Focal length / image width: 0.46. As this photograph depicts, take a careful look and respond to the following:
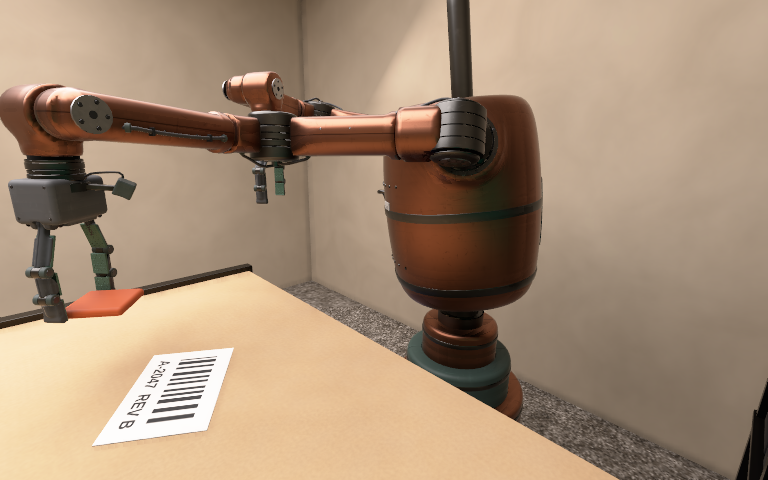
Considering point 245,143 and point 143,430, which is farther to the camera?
point 245,143

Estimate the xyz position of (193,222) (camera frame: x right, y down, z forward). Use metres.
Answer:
(-1.233, -0.113, 2.384)

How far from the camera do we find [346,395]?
543mm

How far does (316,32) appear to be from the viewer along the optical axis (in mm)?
2536

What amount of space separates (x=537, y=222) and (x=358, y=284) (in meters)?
1.955

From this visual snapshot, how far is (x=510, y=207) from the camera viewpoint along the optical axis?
0.769 m

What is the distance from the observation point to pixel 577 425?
1.551 metres

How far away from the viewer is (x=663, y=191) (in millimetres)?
1307

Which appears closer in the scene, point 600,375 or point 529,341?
point 600,375

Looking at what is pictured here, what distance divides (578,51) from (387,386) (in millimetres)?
1483

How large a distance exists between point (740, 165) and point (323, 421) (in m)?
1.452

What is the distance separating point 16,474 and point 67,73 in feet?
7.035

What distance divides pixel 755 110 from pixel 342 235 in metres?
2.177

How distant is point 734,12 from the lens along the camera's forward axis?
3.641 ft

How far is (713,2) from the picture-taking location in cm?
113.8

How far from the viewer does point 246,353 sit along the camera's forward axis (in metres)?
0.647

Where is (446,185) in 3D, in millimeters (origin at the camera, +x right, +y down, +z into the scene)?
(128, -111, 752)

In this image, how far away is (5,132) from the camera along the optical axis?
68.02 inches

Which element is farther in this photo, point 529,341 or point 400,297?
point 400,297

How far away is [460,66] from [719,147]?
965 millimetres

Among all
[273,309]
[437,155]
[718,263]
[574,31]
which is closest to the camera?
[437,155]

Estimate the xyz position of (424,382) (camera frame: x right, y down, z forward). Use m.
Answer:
(0.063, 0.222, 0.575)

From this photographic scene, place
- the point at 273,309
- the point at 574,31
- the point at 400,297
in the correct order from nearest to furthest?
the point at 273,309, the point at 574,31, the point at 400,297
